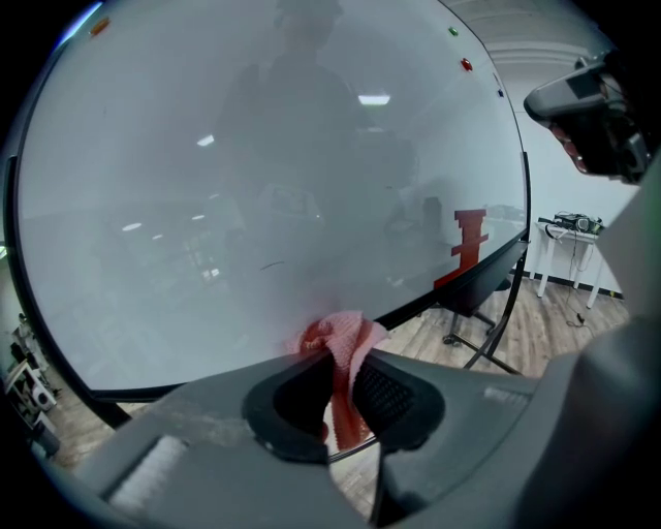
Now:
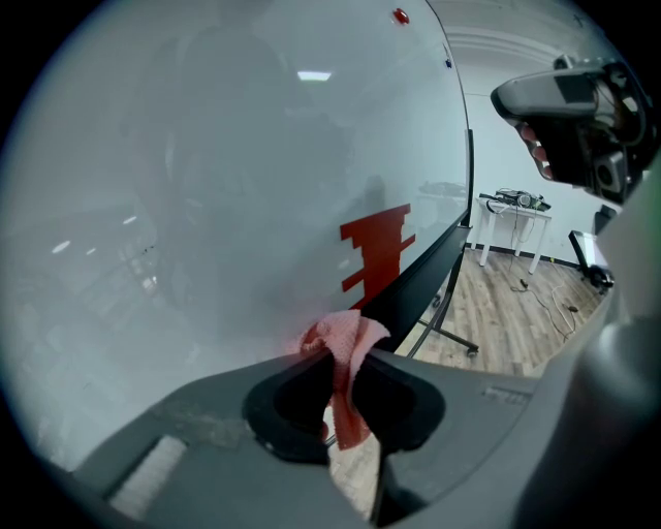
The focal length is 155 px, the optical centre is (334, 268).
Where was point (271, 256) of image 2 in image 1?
[430, 217]
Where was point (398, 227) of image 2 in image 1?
[478, 225]
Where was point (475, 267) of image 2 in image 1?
[533, 297]
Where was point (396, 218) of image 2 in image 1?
[478, 218]
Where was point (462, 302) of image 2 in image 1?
[516, 332]
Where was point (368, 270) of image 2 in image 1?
[463, 248]
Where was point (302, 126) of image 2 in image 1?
[443, 156]
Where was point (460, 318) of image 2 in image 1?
[512, 349]
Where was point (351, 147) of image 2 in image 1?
[459, 169]
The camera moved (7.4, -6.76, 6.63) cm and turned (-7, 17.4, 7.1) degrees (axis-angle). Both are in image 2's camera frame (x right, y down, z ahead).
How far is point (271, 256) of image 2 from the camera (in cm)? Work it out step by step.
In image 1: (430, 217)
Lens distortion: too large to triangulate
Depth by eye ≈ 7.7 cm
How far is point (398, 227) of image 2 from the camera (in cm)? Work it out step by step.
In image 1: (478, 225)
Lens distortion: too large to triangulate
Depth by eye ≈ 15.2 cm
